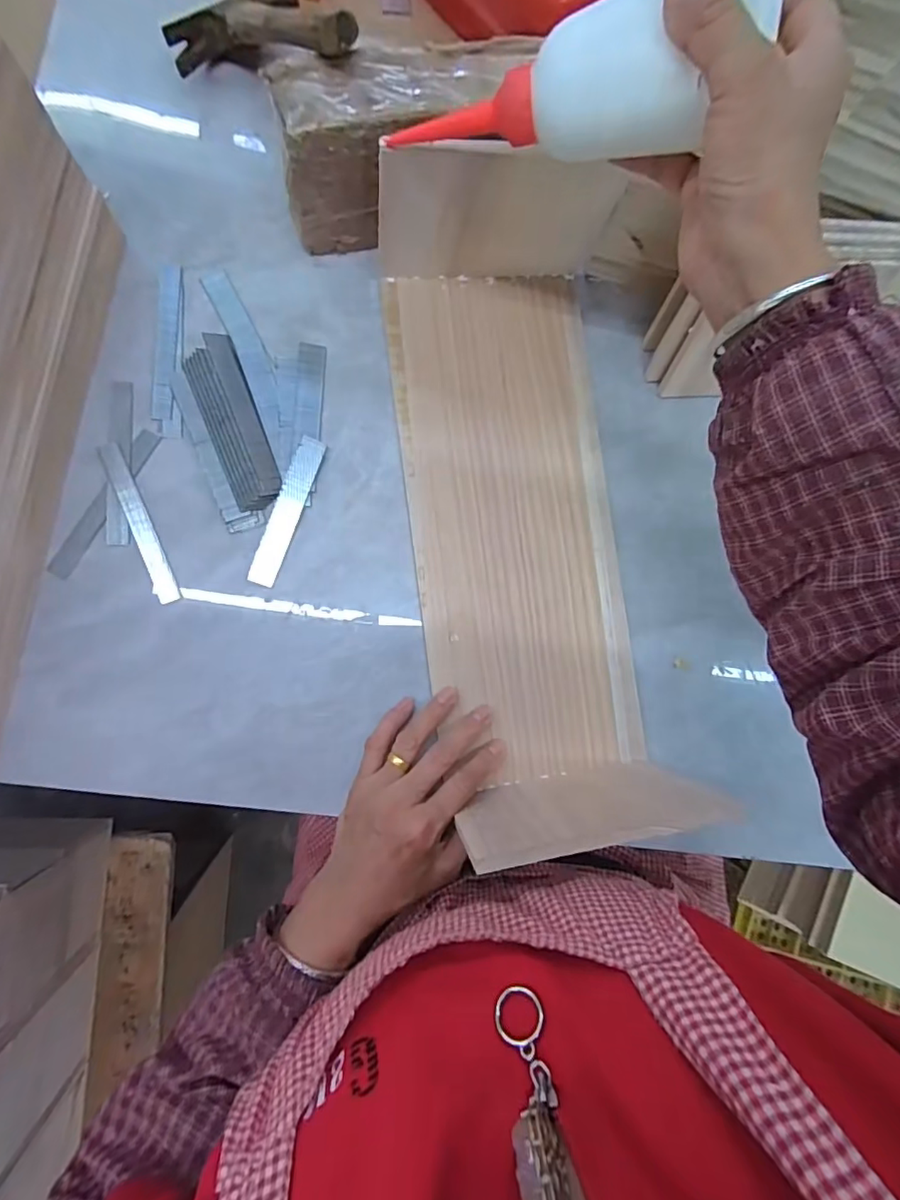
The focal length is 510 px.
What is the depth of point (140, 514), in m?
0.35
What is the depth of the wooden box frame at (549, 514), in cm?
33.8
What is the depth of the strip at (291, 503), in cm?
36.9
